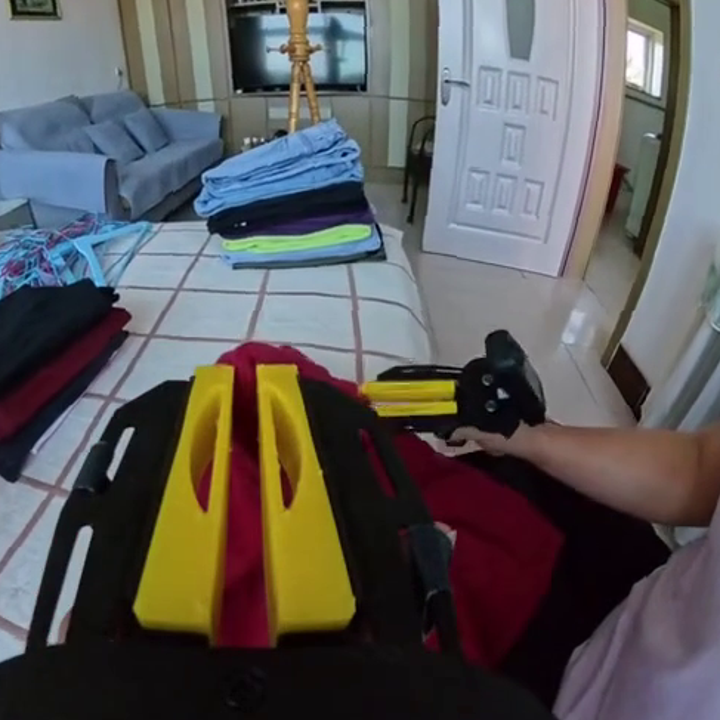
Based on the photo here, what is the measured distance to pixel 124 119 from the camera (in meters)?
2.629

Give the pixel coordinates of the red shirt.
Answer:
[487,549]

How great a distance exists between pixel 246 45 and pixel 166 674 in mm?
4376

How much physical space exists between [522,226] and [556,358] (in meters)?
0.951

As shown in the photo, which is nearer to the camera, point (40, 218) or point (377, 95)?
point (40, 218)

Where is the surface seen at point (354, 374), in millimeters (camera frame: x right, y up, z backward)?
(-9, -24, -693)

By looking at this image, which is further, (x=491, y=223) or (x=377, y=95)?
(x=377, y=95)

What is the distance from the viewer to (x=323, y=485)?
85mm

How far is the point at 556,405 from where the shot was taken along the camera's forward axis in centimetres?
175.2

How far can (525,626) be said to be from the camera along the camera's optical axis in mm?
443

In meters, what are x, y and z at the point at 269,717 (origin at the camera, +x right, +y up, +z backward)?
(-0.008, -0.046, -0.041)

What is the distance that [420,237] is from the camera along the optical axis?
2.913 m

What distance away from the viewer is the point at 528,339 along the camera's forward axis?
83.11 inches

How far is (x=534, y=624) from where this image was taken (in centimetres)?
44.6

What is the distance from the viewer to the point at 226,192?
885 millimetres

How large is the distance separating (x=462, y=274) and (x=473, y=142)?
780 mm

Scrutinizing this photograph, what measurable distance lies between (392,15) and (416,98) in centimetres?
78.3
